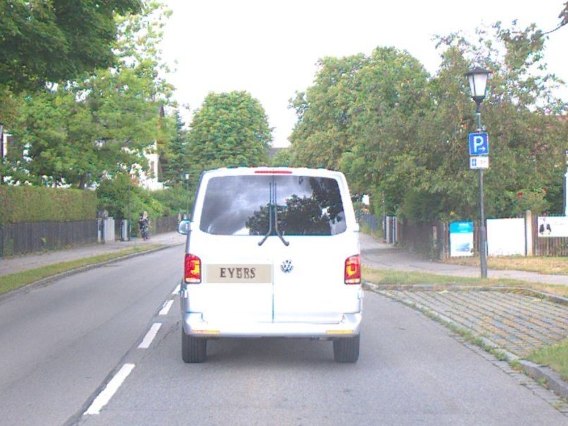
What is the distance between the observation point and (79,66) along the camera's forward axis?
22.3 metres

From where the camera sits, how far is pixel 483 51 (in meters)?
30.9

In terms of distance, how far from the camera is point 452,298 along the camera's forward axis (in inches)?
801

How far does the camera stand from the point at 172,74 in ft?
171

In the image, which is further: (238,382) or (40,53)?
(40,53)

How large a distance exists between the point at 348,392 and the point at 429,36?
2162 cm

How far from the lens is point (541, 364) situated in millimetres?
11038

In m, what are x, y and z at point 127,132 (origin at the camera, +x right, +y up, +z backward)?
(-6.78, 3.32, -49.75)

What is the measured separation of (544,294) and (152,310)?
22.0 feet

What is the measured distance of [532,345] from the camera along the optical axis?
13189 mm

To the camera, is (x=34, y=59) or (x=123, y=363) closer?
(x=123, y=363)

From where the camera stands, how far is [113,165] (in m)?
51.0

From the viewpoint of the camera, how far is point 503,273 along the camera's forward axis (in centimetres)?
2567

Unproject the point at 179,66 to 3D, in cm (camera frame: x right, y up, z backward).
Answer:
(-478, 638, -5229)

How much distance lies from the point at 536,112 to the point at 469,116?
6.20 ft

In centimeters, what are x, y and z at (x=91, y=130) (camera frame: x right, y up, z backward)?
(-851, 346, -5079)

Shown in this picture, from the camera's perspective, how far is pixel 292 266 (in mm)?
10845

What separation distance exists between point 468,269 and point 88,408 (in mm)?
19143

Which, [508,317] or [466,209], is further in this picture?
[466,209]

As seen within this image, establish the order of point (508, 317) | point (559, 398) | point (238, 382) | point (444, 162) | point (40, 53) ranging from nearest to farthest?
point (559, 398) < point (238, 382) < point (508, 317) < point (40, 53) < point (444, 162)

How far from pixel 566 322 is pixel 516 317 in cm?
106

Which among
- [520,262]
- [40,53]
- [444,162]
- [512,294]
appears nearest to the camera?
[512,294]

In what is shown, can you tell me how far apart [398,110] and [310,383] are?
76.5ft
